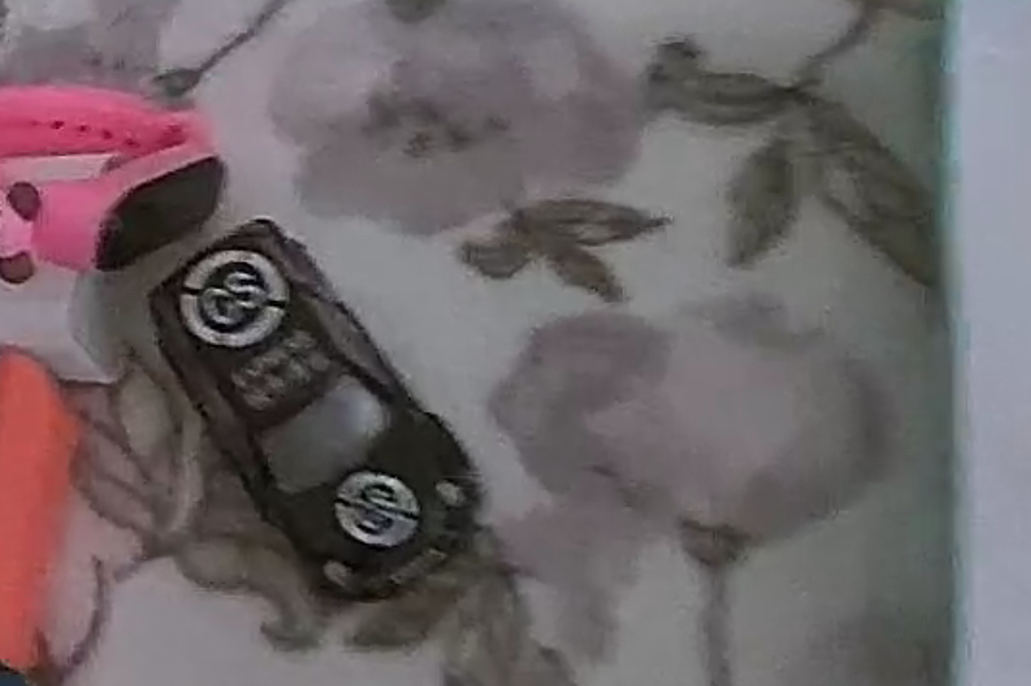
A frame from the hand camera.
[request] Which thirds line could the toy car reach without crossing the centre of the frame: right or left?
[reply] left
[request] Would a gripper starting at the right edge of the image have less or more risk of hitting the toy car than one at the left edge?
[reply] less
